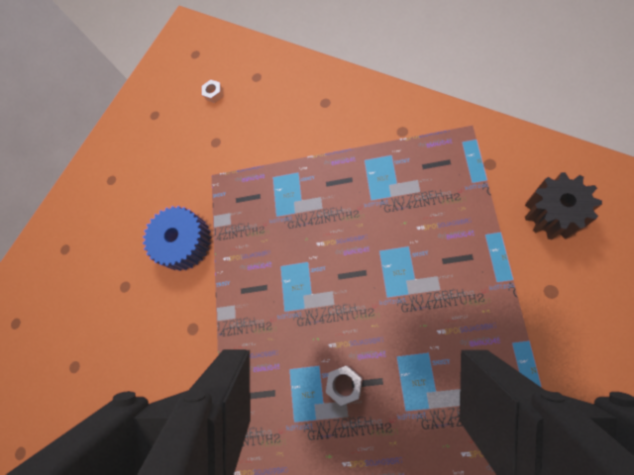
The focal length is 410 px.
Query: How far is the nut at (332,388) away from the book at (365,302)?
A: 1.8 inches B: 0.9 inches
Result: A: 1.8 inches
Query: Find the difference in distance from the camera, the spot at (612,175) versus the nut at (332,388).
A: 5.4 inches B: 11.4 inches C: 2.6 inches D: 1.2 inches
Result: D: 1.2 inches
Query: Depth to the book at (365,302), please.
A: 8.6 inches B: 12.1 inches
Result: A: 8.6 inches
